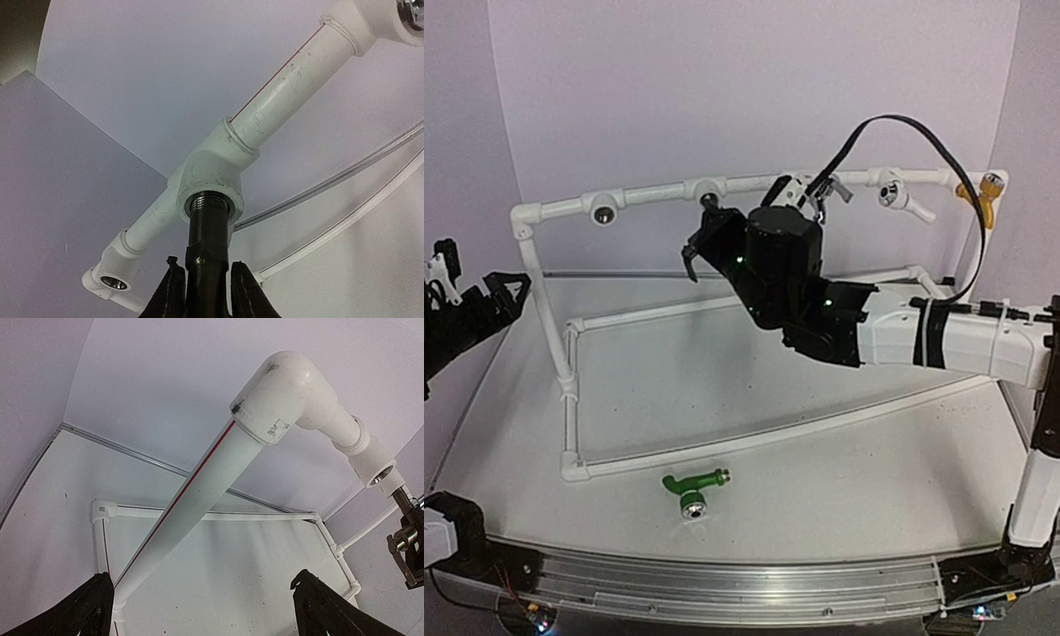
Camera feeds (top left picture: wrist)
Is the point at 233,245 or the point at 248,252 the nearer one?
the point at 248,252

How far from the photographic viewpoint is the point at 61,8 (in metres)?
0.441

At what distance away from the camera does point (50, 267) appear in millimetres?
419

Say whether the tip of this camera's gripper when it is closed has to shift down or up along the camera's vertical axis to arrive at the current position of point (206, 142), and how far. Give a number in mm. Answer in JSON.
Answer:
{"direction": "up", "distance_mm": 62}

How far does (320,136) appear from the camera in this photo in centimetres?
50.5

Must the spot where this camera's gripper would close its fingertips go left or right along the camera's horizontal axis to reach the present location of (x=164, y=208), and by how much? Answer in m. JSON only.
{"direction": "left", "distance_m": 0.034}

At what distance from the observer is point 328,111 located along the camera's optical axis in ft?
1.498

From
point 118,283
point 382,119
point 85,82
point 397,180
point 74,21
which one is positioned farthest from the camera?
point 85,82

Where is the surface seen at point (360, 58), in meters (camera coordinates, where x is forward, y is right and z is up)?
(0.358, 0.308, 0.203)

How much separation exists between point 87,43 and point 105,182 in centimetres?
40.0

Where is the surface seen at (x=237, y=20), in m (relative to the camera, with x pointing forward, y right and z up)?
(0.387, 0.061, 0.272)

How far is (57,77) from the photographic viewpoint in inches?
23.61

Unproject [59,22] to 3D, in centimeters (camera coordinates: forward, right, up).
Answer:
(47.1, -41.7, 38.6)

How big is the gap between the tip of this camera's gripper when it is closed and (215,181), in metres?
0.047

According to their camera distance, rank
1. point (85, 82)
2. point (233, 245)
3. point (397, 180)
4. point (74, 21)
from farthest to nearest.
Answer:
point (233, 245) > point (85, 82) > point (74, 21) > point (397, 180)

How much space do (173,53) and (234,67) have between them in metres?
0.139

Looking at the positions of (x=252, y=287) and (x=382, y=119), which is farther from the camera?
(x=382, y=119)

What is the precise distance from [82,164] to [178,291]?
641 mm

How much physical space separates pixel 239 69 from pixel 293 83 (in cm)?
38.1

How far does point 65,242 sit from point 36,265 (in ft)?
0.328

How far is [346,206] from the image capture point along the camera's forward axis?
1.481ft

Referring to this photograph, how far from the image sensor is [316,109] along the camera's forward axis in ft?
1.520

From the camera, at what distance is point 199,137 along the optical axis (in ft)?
2.000

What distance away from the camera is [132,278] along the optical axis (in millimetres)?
197

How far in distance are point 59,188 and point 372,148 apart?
0.828 metres

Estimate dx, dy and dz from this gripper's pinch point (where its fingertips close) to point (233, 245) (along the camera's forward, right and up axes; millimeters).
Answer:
(651, 89, -244)

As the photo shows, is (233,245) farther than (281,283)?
Yes
